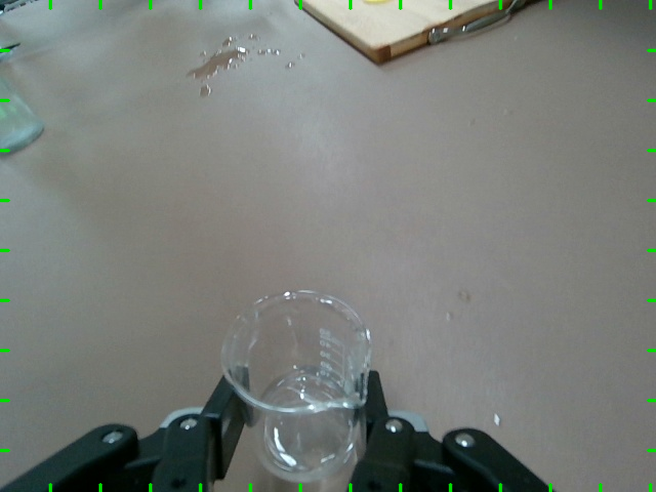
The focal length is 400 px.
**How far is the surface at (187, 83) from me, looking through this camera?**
52.0 centimeters

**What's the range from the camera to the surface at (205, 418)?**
11.8 centimeters

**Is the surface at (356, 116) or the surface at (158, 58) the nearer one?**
The surface at (356, 116)

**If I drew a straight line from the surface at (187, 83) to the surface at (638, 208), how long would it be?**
50.9 centimeters

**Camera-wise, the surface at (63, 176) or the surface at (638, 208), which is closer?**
The surface at (638, 208)

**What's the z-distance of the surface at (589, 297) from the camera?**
19.6 centimeters

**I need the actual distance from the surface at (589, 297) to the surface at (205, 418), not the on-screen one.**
18.5 centimeters

